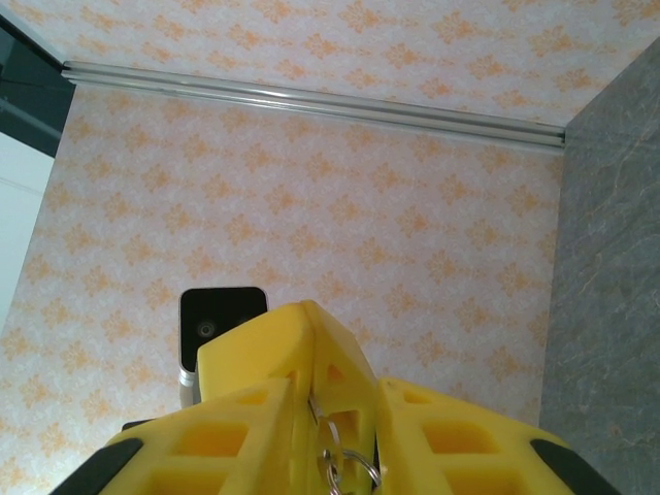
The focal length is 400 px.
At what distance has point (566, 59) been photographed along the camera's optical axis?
0.531m

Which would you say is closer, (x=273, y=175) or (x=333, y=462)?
(x=333, y=462)

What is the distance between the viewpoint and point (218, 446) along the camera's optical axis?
0.073 m

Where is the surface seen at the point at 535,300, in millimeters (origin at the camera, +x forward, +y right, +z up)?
(676, 340, -95)

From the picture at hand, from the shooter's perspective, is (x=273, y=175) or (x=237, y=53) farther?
(x=273, y=175)

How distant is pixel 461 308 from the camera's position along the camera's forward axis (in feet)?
2.250

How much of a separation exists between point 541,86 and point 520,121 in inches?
4.17

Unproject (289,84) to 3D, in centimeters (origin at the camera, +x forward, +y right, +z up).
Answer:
(73.7, -8.2, 29.3)

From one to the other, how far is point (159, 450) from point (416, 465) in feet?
0.127

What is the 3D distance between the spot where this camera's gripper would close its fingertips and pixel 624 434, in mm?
438

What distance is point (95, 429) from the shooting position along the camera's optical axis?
69.9 centimetres

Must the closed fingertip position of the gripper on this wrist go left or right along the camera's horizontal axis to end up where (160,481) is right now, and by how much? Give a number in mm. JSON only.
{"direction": "left", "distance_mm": 26}

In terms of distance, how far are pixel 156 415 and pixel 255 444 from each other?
2.450 feet

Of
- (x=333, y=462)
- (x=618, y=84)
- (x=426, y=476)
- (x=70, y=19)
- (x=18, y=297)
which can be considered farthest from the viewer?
(x=18, y=297)

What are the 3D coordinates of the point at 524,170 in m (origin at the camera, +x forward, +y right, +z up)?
(0.716, 0.340, 0.131)

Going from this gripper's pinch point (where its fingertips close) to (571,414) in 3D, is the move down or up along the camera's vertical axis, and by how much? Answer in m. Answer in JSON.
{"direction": "down", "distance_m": 0.172}

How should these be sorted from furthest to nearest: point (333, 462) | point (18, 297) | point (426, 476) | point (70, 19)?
point (18, 297) > point (70, 19) > point (333, 462) > point (426, 476)

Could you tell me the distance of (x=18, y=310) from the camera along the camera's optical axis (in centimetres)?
74.9

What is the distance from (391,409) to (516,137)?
2.422ft

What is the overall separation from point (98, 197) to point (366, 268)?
0.534m

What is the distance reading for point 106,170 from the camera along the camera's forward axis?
0.782 meters

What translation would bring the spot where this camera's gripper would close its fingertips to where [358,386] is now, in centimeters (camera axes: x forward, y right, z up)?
(1.0, 0.6, -0.1)

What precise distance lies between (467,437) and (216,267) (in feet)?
2.298

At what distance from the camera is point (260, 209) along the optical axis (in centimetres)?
74.3

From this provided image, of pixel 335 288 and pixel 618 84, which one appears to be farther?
pixel 335 288

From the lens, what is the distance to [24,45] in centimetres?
255.6

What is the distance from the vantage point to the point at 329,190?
2.426ft
